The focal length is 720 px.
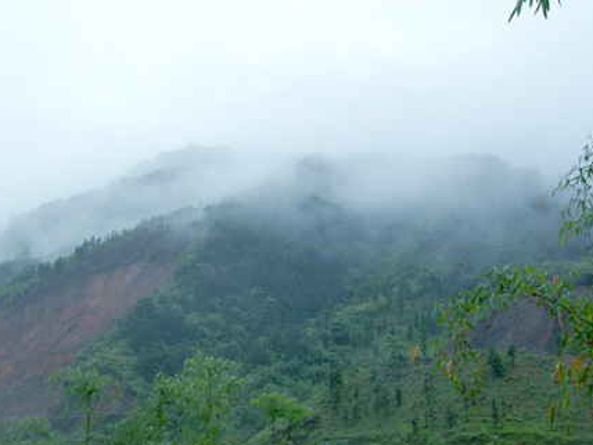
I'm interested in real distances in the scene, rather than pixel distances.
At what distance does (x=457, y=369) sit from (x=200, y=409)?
14.2 ft

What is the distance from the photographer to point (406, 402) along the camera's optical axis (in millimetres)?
61388

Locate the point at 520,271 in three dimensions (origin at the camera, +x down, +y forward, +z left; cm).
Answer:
(36, 554, -159)

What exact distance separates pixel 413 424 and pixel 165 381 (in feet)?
152

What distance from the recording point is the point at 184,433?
9686mm

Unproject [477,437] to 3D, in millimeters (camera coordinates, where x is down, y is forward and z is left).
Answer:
(13849, 47900, -11357)

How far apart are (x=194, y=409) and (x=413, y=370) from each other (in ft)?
206

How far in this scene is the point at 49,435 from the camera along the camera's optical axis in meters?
10.2

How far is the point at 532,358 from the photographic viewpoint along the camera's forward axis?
65.1 meters

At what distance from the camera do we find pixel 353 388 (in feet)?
222

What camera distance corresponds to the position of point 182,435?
9761 millimetres

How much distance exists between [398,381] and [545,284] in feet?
214

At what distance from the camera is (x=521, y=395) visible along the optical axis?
54231 mm

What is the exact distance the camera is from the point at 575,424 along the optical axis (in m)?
45.4

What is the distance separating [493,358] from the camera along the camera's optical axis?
5841cm

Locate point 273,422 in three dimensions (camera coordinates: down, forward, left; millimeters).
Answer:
(2504, 8971, 301)
